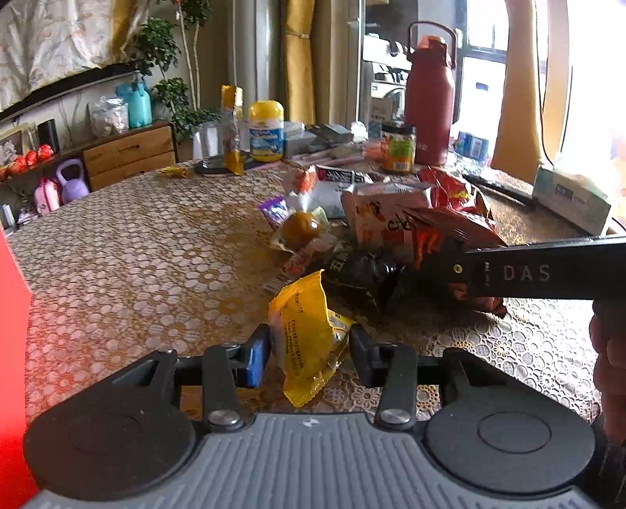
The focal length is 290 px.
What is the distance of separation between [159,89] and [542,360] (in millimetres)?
1786

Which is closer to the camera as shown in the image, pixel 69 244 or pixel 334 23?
pixel 69 244

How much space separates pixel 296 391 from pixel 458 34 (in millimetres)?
2864

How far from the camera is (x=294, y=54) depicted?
1.268 m

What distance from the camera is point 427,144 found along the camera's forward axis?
490 mm

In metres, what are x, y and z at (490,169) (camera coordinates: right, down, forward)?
(0.404, -0.205, 0.546)

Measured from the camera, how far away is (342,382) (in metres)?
0.156

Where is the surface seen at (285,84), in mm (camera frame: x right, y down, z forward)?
(-137, -951, 1375)

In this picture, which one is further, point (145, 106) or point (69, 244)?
point (145, 106)

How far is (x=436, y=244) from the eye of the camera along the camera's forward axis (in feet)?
0.604

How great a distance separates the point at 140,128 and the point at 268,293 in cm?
145.8

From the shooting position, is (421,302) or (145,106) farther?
(145,106)

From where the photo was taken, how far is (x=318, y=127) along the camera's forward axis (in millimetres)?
554

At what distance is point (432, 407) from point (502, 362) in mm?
66

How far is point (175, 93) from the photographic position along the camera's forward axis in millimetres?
1292

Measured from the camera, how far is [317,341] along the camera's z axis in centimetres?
12.7

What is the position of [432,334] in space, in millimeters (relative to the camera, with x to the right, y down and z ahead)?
(84, 50, 185)

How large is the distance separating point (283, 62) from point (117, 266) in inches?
59.23

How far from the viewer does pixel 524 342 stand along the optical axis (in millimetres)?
170

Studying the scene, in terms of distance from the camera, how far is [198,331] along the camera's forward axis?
0.612 feet

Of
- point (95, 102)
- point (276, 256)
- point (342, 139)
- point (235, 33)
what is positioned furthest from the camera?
point (235, 33)

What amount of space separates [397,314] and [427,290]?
0.121 ft

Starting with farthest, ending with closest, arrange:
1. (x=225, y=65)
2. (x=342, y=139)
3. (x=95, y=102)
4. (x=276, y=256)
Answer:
1. (x=225, y=65)
2. (x=95, y=102)
3. (x=342, y=139)
4. (x=276, y=256)
